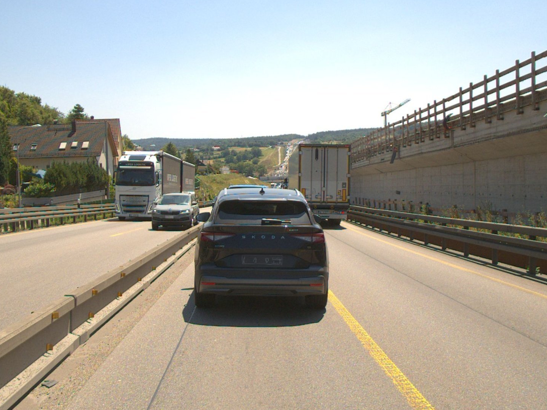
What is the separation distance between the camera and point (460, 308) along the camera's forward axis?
8606mm

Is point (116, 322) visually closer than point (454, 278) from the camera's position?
Yes

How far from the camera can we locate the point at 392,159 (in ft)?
123

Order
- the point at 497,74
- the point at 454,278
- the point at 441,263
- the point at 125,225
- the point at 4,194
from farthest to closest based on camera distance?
the point at 4,194, the point at 125,225, the point at 497,74, the point at 441,263, the point at 454,278

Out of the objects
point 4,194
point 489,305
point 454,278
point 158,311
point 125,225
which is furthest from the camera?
point 4,194

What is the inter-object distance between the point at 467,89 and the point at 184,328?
2085 cm

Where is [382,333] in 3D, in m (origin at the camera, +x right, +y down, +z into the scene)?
(1.22, 1.38, 6.96)

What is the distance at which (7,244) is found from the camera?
18242 mm

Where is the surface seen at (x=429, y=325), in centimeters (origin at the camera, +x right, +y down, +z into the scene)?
(187, 137, 742)

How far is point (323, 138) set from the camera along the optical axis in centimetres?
3017

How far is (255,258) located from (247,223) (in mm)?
441

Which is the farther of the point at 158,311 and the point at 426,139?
the point at 426,139

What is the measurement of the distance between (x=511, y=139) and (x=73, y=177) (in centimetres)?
4708

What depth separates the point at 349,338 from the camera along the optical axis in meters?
6.62

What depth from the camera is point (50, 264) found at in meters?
13.4

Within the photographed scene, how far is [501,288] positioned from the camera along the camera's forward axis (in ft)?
34.9

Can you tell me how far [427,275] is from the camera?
40.2 ft

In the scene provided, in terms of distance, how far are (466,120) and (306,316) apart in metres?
20.0

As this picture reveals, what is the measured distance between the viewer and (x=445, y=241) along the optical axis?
21.2 meters

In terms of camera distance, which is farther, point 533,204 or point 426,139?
point 426,139

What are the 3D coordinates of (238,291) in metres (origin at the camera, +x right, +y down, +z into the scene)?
(-0.43, 0.99, 7.35)

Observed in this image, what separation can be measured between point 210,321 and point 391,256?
942 cm

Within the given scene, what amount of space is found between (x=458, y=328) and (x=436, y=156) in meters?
24.7
